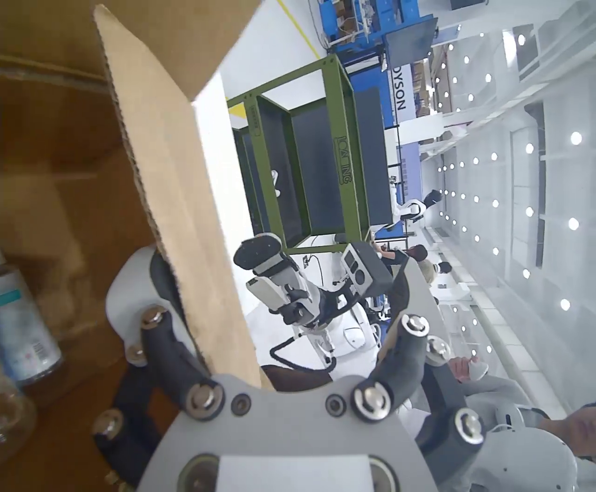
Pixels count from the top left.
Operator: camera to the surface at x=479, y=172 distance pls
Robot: 5.69m
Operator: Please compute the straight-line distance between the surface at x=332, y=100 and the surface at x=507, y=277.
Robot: 7.12m
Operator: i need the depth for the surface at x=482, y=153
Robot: 5.51m
